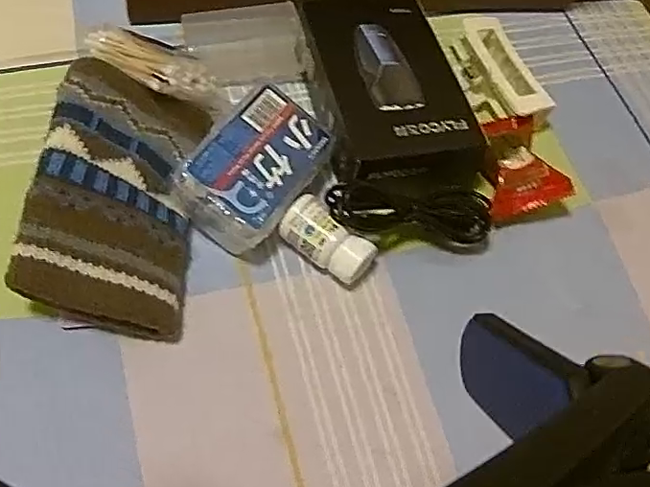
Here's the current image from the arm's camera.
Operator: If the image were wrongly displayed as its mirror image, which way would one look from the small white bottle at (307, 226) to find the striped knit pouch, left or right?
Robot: right
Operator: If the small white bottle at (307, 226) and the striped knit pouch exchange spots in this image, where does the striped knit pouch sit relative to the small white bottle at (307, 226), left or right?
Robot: right
